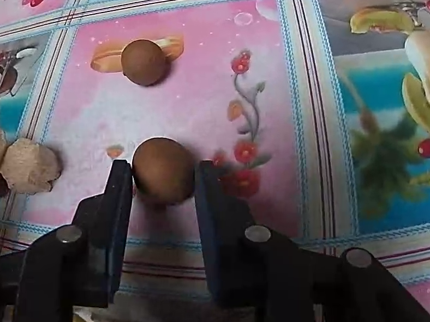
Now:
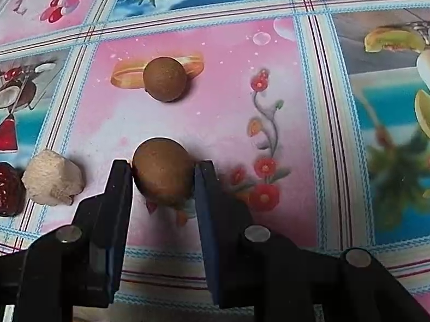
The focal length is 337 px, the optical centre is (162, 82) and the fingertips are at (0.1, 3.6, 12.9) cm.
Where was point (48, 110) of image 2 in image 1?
[29, 96]
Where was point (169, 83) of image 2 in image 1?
[148, 66]
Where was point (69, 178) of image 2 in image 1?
[45, 163]
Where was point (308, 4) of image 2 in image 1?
out of view
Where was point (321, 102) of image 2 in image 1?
[304, 85]
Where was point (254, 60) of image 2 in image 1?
[234, 41]
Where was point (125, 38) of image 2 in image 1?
[105, 21]
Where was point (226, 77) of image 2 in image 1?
[206, 59]
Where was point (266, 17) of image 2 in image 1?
out of view
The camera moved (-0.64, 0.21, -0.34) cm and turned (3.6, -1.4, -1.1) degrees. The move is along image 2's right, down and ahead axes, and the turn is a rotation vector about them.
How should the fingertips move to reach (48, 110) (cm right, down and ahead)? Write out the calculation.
Match in image 1: (29, 96)
Lens distortion: too large to triangulate
Depth by eye ≈ 19.5 cm
Right of the camera ≈ -6.9 cm
Down from the camera ≈ 1.7 cm
From the fingertips = (right, down, depth) - fingertips = (-6.9, 1.7, 19.5) - (0.1, 3.6, 12.9) = (-7.0, -1.9, 6.6) cm
Between the fingers? no
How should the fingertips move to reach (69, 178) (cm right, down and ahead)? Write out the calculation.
Match in image 1: (45, 163)
Lens distortion: too large to triangulate
Depth by eye ≈ 14.5 cm
Right of the camera ≈ -4.3 cm
Down from the camera ≈ 4.4 cm
From the fingertips = (right, down, depth) - fingertips = (-4.3, 4.4, 14.5) - (0.1, 3.6, 12.9) = (-4.4, 0.8, 1.6) cm
Between the fingers? maybe
